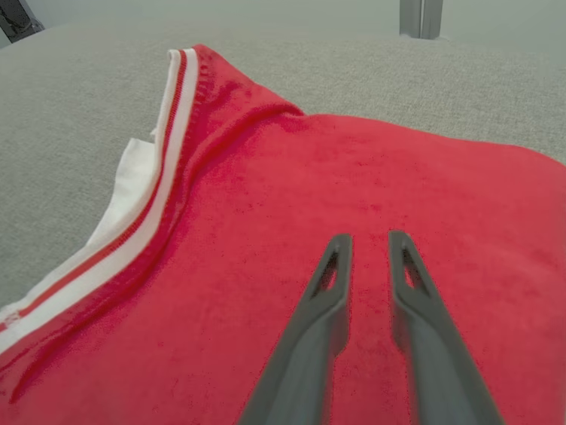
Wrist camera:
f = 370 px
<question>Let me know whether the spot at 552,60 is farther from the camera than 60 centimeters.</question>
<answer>No.</answer>
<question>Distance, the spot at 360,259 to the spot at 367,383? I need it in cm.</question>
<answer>About 4.4 centimeters.</answer>
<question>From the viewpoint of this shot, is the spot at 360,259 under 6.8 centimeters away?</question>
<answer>No.</answer>
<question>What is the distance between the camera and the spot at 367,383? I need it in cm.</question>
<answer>About 11.6 centimeters.</answer>
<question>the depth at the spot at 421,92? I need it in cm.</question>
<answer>About 26.0 centimeters.</answer>
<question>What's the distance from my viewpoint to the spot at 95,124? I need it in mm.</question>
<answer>About 321 millimeters.</answer>
